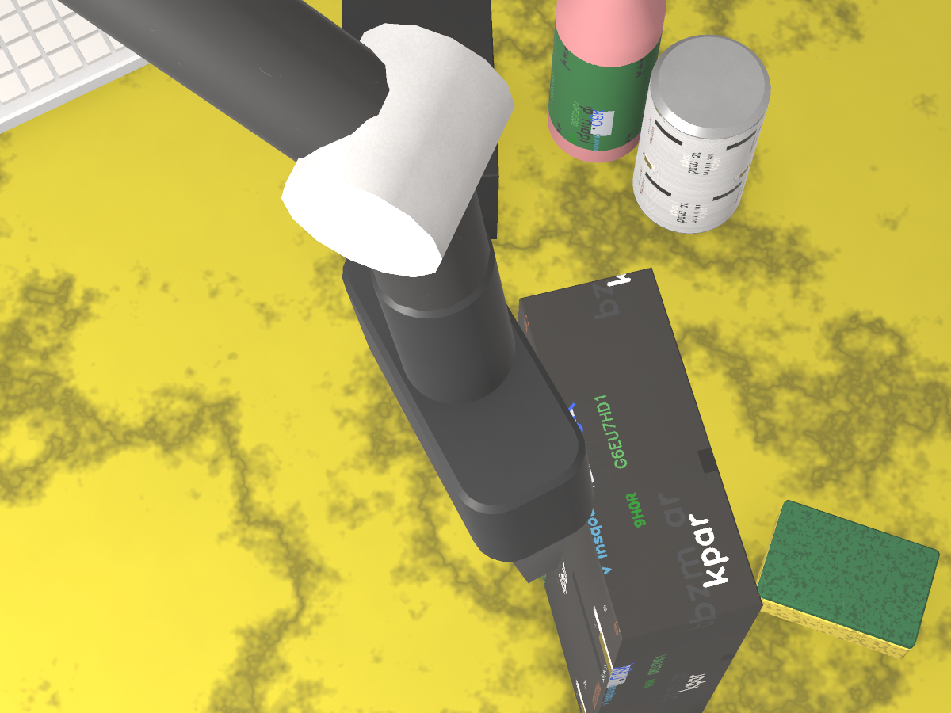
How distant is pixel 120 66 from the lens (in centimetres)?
112.8

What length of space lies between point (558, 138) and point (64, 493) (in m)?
0.361

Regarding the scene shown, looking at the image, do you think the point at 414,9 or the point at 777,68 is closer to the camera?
the point at 414,9

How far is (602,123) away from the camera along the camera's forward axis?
3.522 ft

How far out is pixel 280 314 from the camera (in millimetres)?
1078

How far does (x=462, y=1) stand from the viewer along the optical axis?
1.067 meters

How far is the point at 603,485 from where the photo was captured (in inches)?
31.59

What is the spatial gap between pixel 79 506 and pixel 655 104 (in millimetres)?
391

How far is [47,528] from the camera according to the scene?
3.366 ft

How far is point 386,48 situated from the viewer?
556 mm

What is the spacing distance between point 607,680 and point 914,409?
1.008 ft

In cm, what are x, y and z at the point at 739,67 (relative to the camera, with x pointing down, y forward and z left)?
(-15.8, 100.2, -14.4)

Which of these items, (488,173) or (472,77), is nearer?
(472,77)

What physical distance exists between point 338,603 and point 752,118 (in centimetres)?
34.8

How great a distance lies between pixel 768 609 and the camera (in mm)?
1000

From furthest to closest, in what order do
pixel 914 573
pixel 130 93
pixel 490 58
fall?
pixel 130 93 > pixel 490 58 > pixel 914 573

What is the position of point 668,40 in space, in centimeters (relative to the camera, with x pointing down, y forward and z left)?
(-19.8, 115.2, -12.1)

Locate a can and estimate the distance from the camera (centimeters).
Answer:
[699,132], 98.9 centimeters
